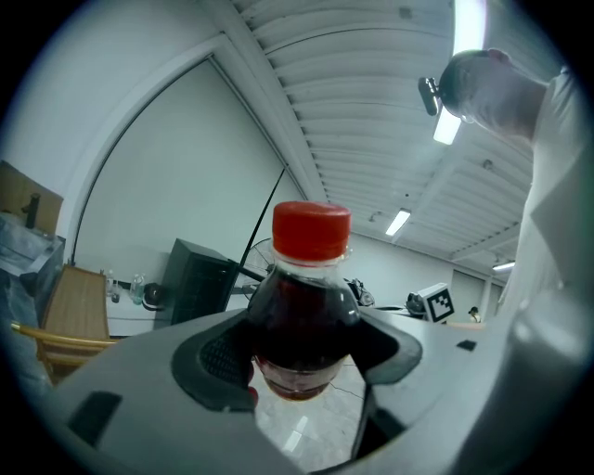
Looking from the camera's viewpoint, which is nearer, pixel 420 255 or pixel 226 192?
pixel 226 192

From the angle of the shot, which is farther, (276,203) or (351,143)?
(276,203)

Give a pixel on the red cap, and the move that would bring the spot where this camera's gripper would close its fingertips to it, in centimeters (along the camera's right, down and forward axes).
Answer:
(311,230), offset (-0.1, -5.7, -4.3)

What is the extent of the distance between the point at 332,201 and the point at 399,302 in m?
3.207

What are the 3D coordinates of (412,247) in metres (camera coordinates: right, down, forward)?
(3.262, 0.280, 3.318)

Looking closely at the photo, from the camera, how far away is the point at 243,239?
182.7 cm

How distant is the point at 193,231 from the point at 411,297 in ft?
5.311

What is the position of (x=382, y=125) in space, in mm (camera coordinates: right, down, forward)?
(983, -1293, 1209)

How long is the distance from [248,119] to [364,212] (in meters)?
3.063

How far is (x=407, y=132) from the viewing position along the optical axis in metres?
1.113

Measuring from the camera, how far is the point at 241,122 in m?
1.272

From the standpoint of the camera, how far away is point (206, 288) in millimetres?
1077

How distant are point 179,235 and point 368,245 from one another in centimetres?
425.5

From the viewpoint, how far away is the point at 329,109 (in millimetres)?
1309

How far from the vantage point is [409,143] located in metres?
1.222

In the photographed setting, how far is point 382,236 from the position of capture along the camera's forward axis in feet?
12.118

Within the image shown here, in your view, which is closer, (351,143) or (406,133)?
(406,133)

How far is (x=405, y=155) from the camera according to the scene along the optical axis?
4.628ft
